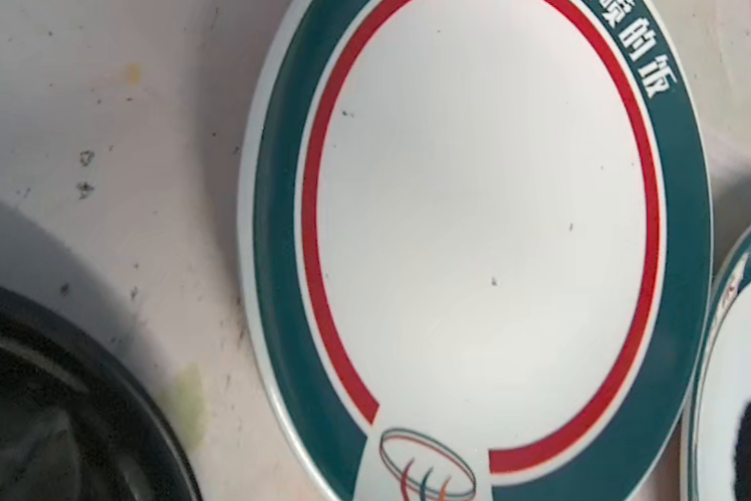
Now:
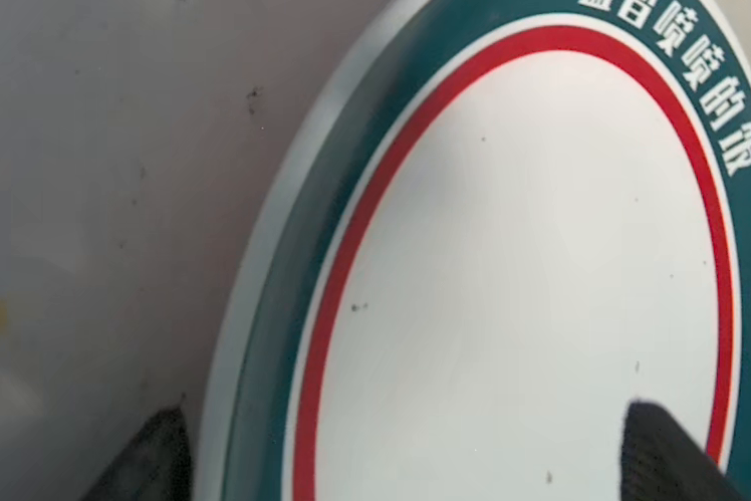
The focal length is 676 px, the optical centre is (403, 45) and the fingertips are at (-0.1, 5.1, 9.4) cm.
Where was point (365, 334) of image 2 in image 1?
[354, 136]
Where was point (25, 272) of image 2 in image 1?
[149, 52]
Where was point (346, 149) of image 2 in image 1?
[331, 10]
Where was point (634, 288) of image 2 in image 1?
[568, 170]
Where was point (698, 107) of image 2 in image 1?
[617, 41]
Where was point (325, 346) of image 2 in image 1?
[323, 132]
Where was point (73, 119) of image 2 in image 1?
out of view
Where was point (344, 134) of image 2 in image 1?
out of view
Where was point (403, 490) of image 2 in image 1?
[381, 253]
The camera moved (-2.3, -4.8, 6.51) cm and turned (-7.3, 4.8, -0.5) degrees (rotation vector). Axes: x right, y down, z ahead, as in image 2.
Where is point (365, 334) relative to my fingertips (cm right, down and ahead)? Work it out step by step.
Same point in image 1: (354, 136)
Lens distortion: small
Corrected for the turn = (354, 136) rotated by (7.3, -4.8, 0.5) degrees = (297, 49)
Shift in y = 49 − 334 = -285 px
Pixels from centre = 49 − 45 = 4 px
Depth = (focal length × move down − pixels from centre × move ahead) ÷ shift = (676 × (-4.8) − 4 × 6.51) ÷ (-285) = (-3244.8 − 26.04) ÷ (-285) = -3270.84 ÷ (-285) = 11.5 cm
Right of the camera ≈ -0.6 cm
Down from the camera ≈ 4.6 cm
Offset = (right, down, depth) − fingertips = (-0.6, 4.6, 11.5) − (-0.1, 5.1, 9.4) = (-0.5, -0.5, 2.1) cm
Is that point where the fingertips would close? no
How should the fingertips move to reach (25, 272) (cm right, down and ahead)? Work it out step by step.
Same point in image 1: (149, 52)
Lens distortion: small
Corrected for the turn = (149, 52) rotated by (7.3, -4.8, 0.5) degrees = (80, -38)
Shift in y = -38 − 272 = -310 px
Pixels from centre = -38 − 45 = -83 px
Depth = (focal length × move down − pixels from centre × move ahead) ÷ shift = (676 × (-4.8) − (-83) × 6.51) ÷ (-310) = (-3244.8 − (-540.33)) ÷ (-310) = -2704.47 ÷ (-310) = 8.7 cm
Right of the camera ≈ -4.9 cm
Down from the camera ≈ 2.7 cm
Offset = (right, down, depth) − fingertips = (-4.9, 2.7, 8.7) − (-0.1, 5.1, 9.4) = (-4.8, -2.4, -0.7) cm
Is that point where the fingertips would close? no
